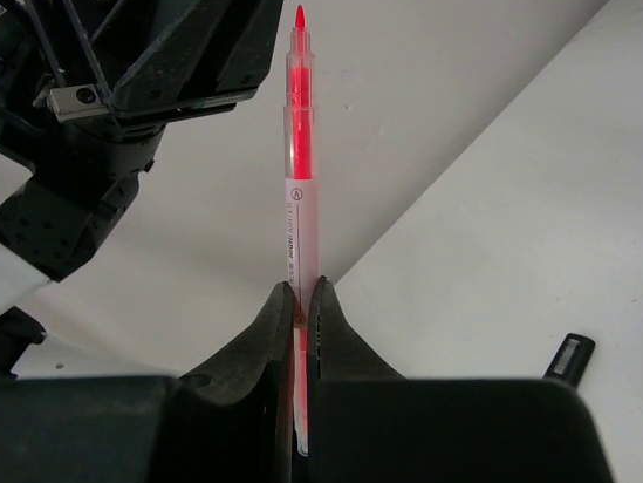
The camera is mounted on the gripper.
How far from the camera would you say point <254, 126> is?
A: 66.5 cm
B: 120.8 cm
Answer: A
Give me the depth of point <593, 102>.
A: 38.1 cm
B: 26.2 cm
C: 55.5 cm
D: 80.7 cm
Answer: C
I'd like to know the distance between point <457, 260> and point <456, 148>.
A: 24.9 cm
B: 49.8 cm
Answer: A
